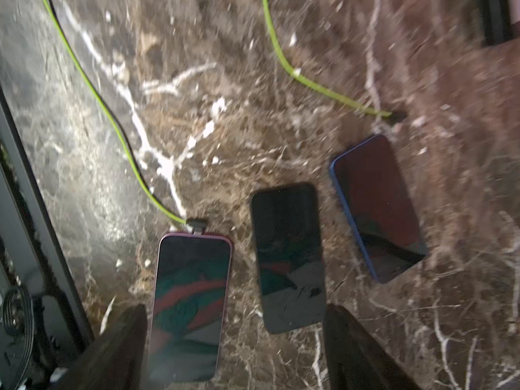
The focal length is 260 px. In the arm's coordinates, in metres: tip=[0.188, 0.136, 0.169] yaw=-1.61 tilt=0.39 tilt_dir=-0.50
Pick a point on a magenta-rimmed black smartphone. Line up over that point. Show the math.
Magenta-rimmed black smartphone: pixel (193, 261)
Going straight down, the gripper lands at: (203, 209)
Error right in the image ~ -0.011 m
Error up in the image ~ -0.046 m
Image right, in the arm's axes = (cos(yaw), sin(yaw)) = (cos(-1.61), sin(-1.61)) = (-0.039, -0.999)
Image up, in the arm's axes = (-sin(yaw), cos(yaw)) = (0.999, -0.039)
Move = error right * image right + error up * image up = -0.011 * (-0.039, -0.999) + (-0.046) * (0.999, -0.039) = (-0.046, 0.013) m
Goal = tip + move = (0.188, 0.136) + (-0.046, 0.013) = (0.142, 0.149) m
Distance to move = sqrt((-0.046)**2 + 0.013**2) = 0.048 m
Lined up already (within 0.02 m)? 0.048 >= 0.02, so no
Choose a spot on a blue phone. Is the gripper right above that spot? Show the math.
Blue phone: pixel (363, 171)
Going straight down, the gripper lands at: (203, 209)
Error right in the image ~ 0.165 m
Error up in the image ~ 0.034 m
Image right, in the arm's axes = (cos(yaw), sin(yaw)) = (cos(-1.61), sin(-1.61)) = (-0.039, -0.999)
Image up, in the arm's axes = (-sin(yaw), cos(yaw)) = (0.999, -0.039)
Move = error right * image right + error up * image up = 0.165 * (-0.039, -0.999) + 0.034 * (0.999, -0.039) = (0.028, -0.166) m
Goal = tip + move = (0.188, 0.136) + (0.028, -0.166) = (0.216, -0.030) m
Distance to move = sqrt(0.028**2 + (-0.166)**2) = 0.168 m
Lined up (within 0.02 m)? 0.168 >= 0.02, so no
